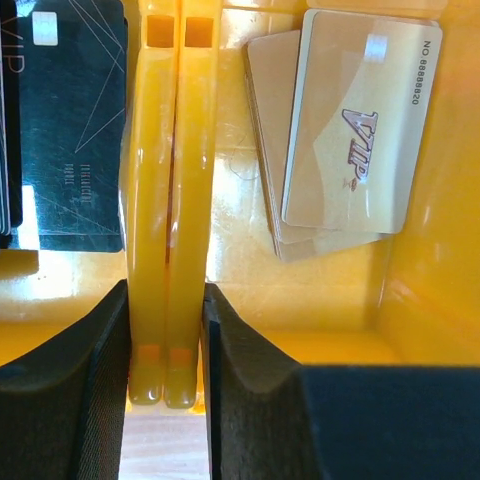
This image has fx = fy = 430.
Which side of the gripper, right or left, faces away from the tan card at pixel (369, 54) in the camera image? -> left
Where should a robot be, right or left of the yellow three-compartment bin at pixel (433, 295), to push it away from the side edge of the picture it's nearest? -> right
